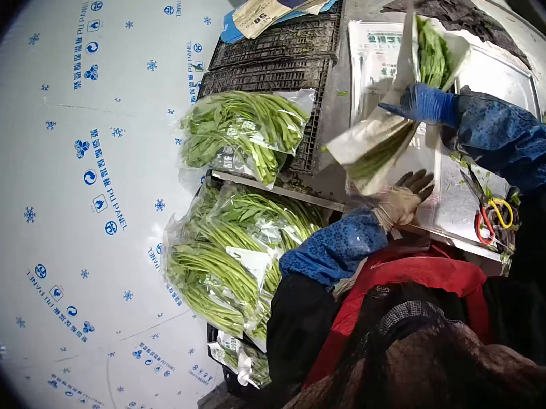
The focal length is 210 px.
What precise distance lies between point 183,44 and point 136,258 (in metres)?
0.96

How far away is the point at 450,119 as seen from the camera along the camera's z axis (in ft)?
0.76

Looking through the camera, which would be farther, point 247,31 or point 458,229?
point 247,31

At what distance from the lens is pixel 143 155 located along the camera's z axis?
703mm

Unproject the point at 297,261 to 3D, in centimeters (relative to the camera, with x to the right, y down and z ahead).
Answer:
(5.0, 11.8, 41.9)

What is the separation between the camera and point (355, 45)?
1.660ft

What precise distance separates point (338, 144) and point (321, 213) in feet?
1.03

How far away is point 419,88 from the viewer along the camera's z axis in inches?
10.27

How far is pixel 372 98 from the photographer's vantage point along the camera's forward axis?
0.52 m

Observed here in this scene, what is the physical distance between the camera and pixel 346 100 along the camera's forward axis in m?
0.56

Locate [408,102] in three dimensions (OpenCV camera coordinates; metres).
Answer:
(0.246, -0.188, 0.292)

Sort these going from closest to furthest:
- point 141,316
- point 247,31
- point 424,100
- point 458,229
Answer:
point 424,100
point 458,229
point 247,31
point 141,316

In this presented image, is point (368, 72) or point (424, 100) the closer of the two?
point (424, 100)

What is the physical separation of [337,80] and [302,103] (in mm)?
159

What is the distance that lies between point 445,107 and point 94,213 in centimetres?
100.6

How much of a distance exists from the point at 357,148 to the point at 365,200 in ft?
0.65

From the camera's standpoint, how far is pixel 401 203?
341 millimetres

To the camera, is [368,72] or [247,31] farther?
[247,31]

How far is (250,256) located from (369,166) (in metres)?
0.48

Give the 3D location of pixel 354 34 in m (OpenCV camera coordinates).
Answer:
(0.270, -0.576, 0.496)

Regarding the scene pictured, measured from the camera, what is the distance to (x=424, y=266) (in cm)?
23.9

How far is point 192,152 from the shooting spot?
0.72 m

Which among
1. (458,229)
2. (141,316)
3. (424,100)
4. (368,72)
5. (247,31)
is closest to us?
(424,100)
